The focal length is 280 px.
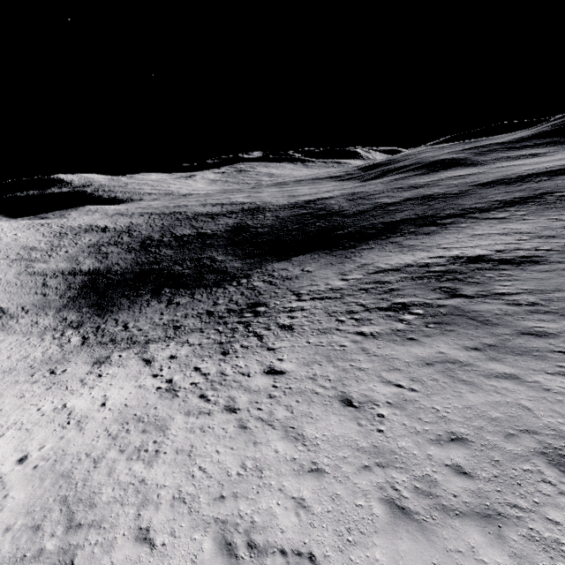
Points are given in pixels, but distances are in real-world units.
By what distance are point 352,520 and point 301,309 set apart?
17.3m

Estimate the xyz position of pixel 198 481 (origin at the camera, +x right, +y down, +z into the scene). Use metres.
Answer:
(-2.60, 6.14, 8.72)

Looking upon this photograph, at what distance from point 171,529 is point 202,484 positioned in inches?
53.7

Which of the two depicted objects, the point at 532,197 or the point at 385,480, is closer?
the point at 385,480

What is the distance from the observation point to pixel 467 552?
219 inches

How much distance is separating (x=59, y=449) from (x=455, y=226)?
1534 inches

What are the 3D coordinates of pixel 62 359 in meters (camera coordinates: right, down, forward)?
(-21.32, 7.48, 27.34)

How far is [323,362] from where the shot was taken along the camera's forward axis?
1432 centimetres

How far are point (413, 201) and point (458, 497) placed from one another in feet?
171

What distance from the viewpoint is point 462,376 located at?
10.7 metres

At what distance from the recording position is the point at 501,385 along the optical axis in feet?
32.1

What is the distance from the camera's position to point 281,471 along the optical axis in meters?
8.38

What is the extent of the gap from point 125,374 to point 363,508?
725 inches

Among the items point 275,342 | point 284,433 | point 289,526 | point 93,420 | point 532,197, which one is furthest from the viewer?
point 532,197

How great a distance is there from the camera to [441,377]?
10.9 m

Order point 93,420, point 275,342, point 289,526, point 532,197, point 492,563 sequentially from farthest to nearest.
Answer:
point 532,197
point 275,342
point 93,420
point 289,526
point 492,563

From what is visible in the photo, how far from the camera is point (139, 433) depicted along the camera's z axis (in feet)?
39.6

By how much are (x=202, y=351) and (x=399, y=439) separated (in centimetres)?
1521

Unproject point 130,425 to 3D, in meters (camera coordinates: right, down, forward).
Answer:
(-6.95, 6.55, 12.90)

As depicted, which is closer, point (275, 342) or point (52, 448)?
point (52, 448)

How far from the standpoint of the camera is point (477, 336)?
1302 cm

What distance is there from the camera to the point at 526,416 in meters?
8.35

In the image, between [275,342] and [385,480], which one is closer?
[385,480]
